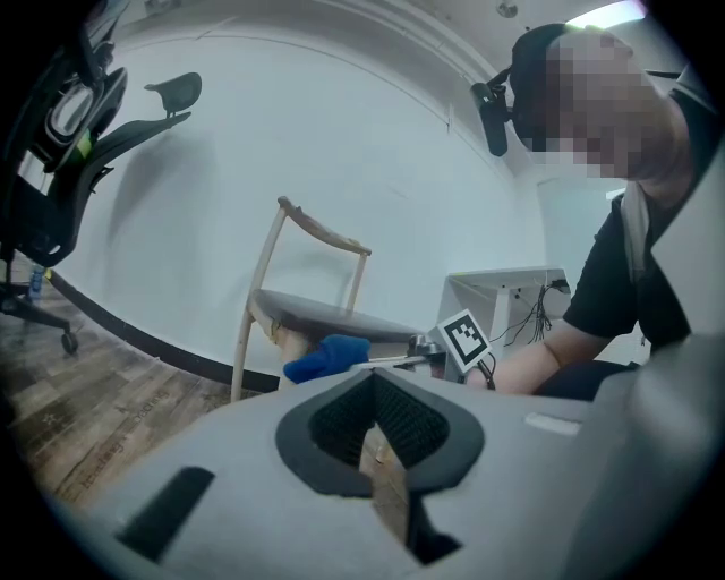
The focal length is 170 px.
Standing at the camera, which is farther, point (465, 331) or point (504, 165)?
point (504, 165)

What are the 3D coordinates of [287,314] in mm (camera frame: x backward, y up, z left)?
(-182, -30, 90)

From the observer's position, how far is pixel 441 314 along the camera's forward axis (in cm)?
96.1

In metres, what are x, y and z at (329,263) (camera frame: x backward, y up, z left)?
(-0.700, 0.105, 0.157)

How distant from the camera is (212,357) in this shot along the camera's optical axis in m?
0.499

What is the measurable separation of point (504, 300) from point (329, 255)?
0.869 meters

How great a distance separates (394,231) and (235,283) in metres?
0.749

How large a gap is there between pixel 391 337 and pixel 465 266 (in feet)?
3.348

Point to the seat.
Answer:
(330, 315)

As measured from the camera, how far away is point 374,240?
78.8cm

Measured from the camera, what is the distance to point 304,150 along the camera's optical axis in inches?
25.51

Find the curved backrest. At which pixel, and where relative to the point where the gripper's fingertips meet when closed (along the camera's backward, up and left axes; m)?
[322,232], offset (-0.467, 0.251, 0.164)

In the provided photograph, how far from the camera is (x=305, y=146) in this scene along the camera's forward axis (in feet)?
2.130

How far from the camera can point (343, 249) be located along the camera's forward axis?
65.9 cm

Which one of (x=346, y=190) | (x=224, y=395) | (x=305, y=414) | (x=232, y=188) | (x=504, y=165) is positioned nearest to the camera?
(x=305, y=414)

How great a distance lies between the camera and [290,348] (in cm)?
18.1

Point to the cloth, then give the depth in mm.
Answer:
(327, 354), 150 mm

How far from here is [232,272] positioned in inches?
21.49

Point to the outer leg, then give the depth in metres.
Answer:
[245,339], 0.384 metres

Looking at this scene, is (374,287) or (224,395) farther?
(374,287)

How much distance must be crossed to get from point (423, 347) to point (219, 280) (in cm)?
70.9
